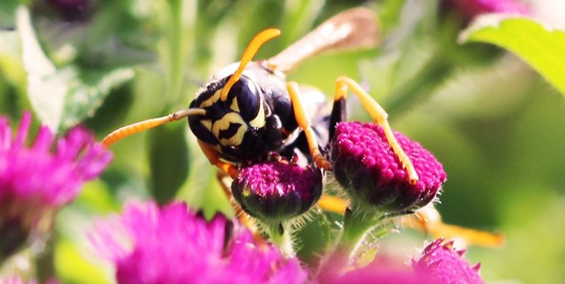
[request] How long is the wasp at [289, 110] from one end to the other? Use millimeters. Format: JSON
[reply] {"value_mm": 18}
[request] I want to know how far the wasp at [289, 110] is from the camera. Use millimeters. Format: JSON
[reply] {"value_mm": 62}
